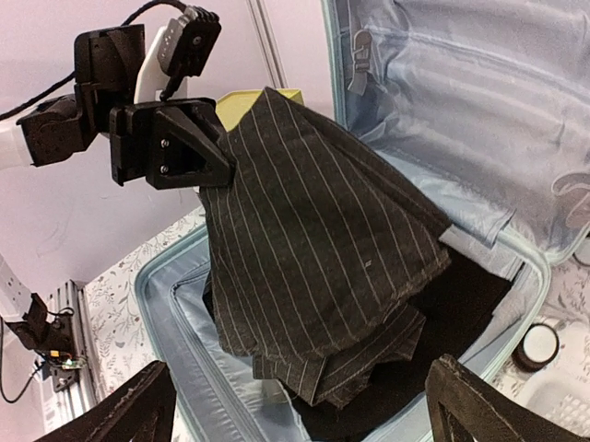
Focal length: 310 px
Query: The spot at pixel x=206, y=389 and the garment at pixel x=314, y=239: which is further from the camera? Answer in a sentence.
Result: That would be the spot at pixel x=206, y=389.
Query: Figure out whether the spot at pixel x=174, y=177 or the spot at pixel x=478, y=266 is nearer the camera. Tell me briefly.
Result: Looks like the spot at pixel x=174, y=177.
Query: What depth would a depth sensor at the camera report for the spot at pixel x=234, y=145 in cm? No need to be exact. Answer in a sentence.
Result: It's roughly 19 centimetres from the lens.
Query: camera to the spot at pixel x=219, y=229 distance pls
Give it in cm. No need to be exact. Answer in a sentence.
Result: The camera is 21 centimetres from the spot at pixel x=219, y=229.
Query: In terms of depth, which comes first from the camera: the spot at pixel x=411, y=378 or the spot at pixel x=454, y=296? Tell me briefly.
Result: The spot at pixel x=411, y=378, by the look of it.
